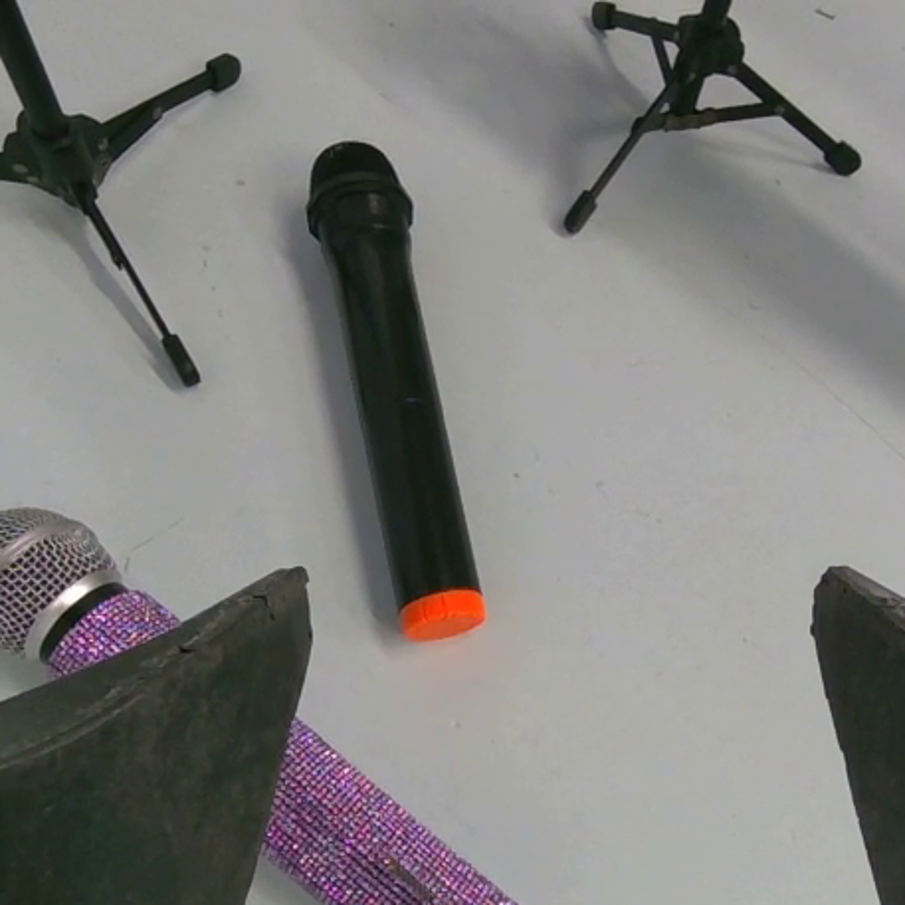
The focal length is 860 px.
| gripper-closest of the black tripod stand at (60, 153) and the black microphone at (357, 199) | The black microphone |
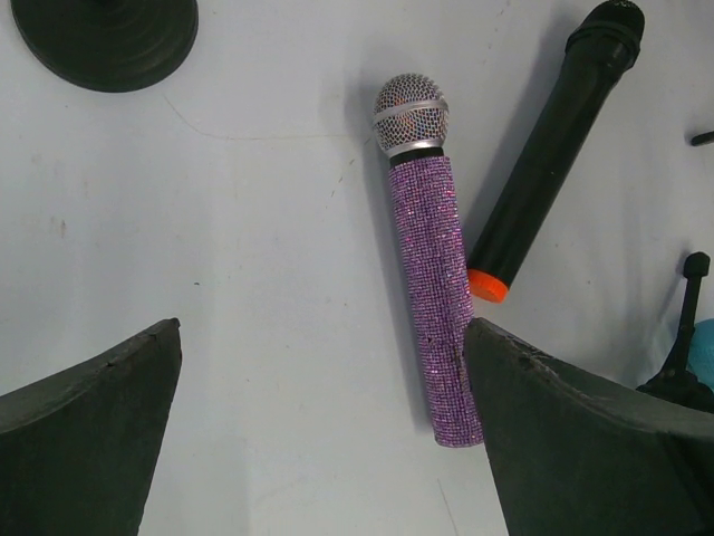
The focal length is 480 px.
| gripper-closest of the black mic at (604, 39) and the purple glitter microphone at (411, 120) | The purple glitter microphone |
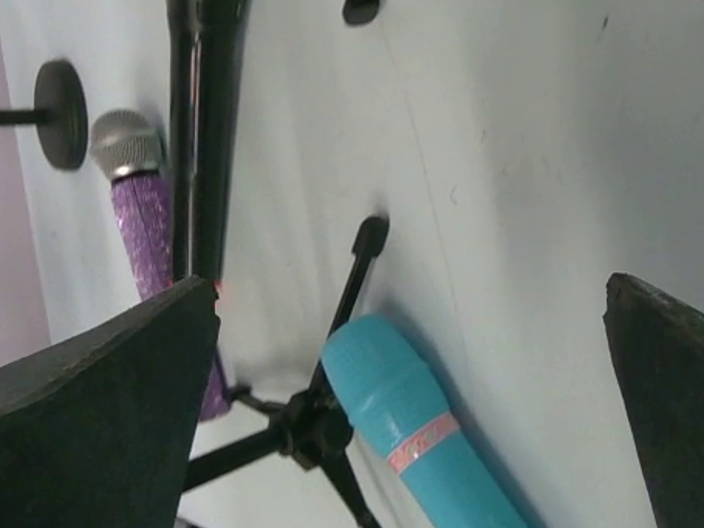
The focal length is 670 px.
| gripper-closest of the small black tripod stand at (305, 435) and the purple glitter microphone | The small black tripod stand |
